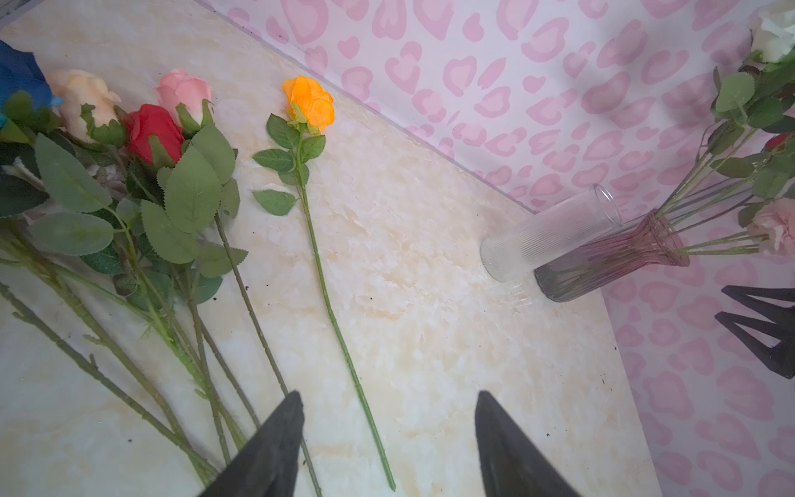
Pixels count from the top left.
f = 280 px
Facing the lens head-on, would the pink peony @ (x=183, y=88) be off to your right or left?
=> right
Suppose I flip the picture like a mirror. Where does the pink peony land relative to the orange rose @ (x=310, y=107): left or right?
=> right
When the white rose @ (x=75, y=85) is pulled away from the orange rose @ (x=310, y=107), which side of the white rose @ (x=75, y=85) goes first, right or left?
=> left
